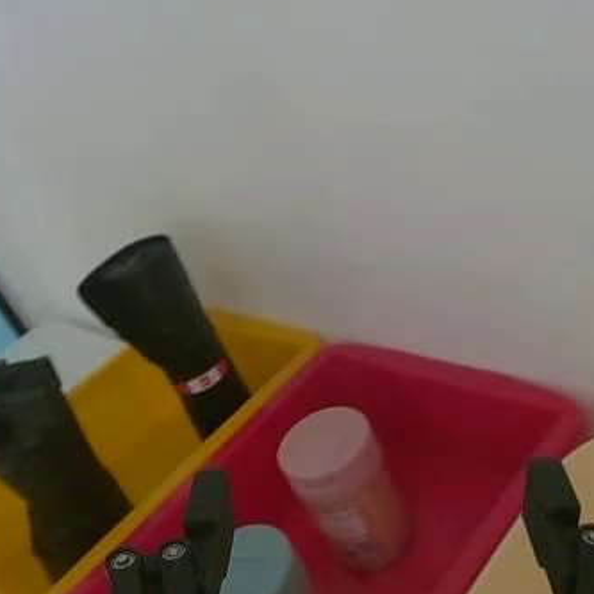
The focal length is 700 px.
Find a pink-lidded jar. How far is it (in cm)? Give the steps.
Location: (330, 453)
Edge pixels: (310, 416), (385, 565)
Apparent size = √((385 - 310)² + (565 - 416)²) = 167 px
Actual size ≈ 9.0 cm
Depth = focal length × actual size / apparent size = 700 × 9.0 / 167 = 37.7 cm
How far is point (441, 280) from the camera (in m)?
0.37
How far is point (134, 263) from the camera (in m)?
0.43
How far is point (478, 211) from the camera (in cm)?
32.2
